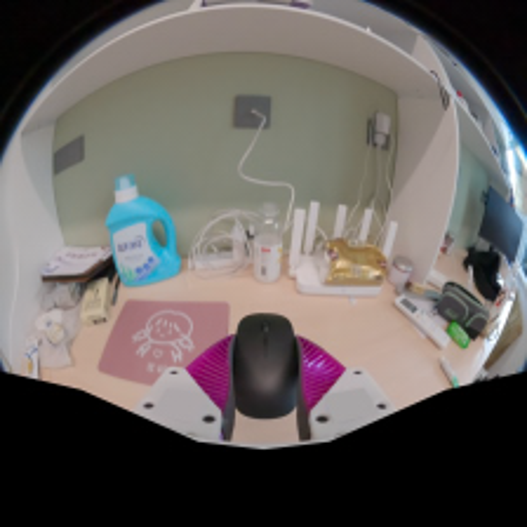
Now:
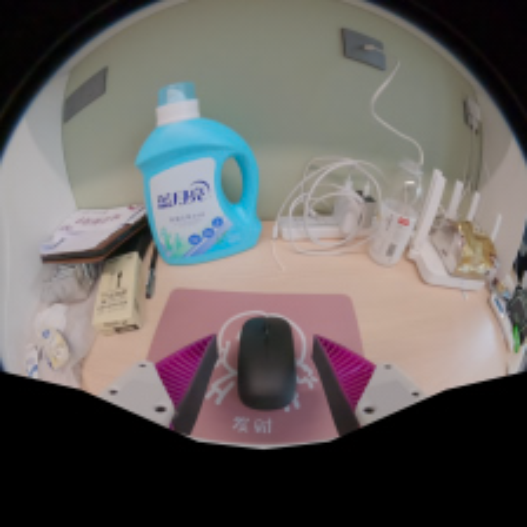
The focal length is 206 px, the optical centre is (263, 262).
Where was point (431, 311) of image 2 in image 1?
[299, 313]
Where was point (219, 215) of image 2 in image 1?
[151, 255]
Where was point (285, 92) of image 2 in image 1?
[192, 168]
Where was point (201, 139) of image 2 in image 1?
[137, 212]
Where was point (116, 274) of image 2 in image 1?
[95, 290]
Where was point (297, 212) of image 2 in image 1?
[208, 250]
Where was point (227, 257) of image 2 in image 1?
[159, 282]
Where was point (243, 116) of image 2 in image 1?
[167, 188]
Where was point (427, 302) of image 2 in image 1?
[296, 306]
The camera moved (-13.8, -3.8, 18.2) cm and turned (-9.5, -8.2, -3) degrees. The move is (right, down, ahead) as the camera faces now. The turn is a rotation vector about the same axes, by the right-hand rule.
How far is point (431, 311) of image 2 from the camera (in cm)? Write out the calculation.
In image 1: (299, 313)
Lens distortion: too large to triangulate
Depth by eye ≈ 23.9 cm
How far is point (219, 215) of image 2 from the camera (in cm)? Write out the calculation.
In image 1: (151, 255)
Lens distortion: too large to triangulate
Depth by eye ≈ 28.6 cm
